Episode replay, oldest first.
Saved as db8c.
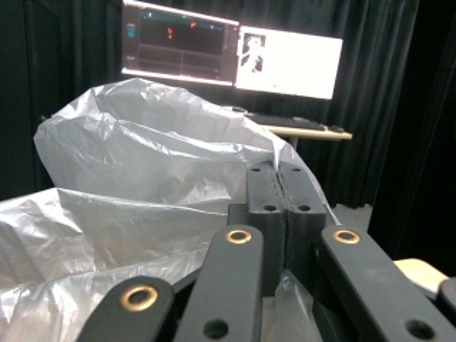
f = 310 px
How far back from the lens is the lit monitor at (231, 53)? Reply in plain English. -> 171 centimetres.
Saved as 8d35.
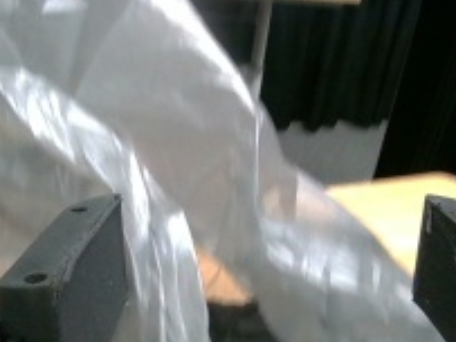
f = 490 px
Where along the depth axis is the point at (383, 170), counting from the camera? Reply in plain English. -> 155 centimetres.
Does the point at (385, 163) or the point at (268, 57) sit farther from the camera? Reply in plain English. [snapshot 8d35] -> The point at (268, 57) is further.
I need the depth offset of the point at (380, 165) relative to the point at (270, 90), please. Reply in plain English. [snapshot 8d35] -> That's about -74 centimetres.
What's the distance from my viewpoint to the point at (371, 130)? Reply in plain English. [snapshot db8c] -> 237 centimetres, roughly.
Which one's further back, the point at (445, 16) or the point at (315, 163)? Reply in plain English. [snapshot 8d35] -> The point at (315, 163), it's more distant.
